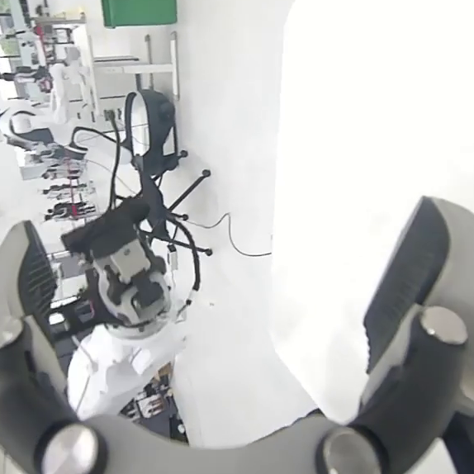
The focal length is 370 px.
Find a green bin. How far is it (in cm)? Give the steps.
Location: (121, 6)
Endpoints: (101, 7), (176, 4)
Apparent size = √((176 − 101)² + (7 − 4)²) = 75 px
Actual size ≈ 50.1 cm
Distance from the camera = focal length × actual size / apparent size = 370 × 50.1 / 75 = 247.2 cm
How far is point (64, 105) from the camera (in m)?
2.624
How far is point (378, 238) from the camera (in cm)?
40.3
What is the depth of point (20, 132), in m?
2.509
